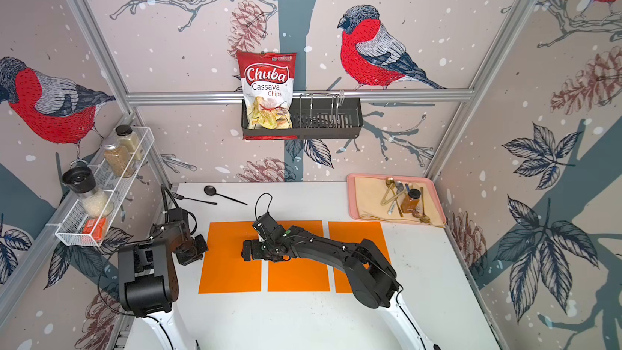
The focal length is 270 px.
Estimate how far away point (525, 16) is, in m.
0.758
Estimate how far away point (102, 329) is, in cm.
83.5
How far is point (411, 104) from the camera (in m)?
1.022
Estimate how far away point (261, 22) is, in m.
0.814
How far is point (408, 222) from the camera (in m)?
1.068
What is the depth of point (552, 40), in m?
0.685
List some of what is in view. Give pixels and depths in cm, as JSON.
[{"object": "brown spice jar", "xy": [116, 157], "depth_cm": 76.3}, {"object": "wooden stick utensil", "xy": [423, 213], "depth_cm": 110.6}, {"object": "black spoon", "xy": [210, 190], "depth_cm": 118.7}, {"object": "small amber bottle", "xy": [409, 203], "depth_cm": 106.9}, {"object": "black lid rice jar", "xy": [80, 181], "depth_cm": 64.3}, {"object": "tan spice jar", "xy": [127, 137], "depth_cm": 81.5}]
